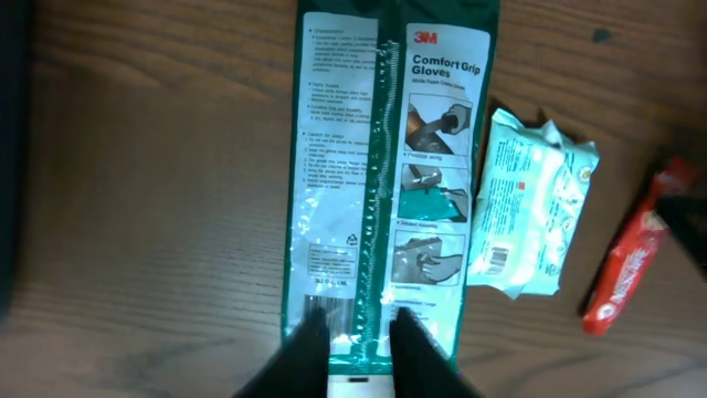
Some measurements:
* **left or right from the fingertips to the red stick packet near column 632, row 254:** Right
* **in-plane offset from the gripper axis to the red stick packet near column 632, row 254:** Right by 22 centimetres / down by 9 centimetres
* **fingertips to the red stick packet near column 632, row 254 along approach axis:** 16 centimetres
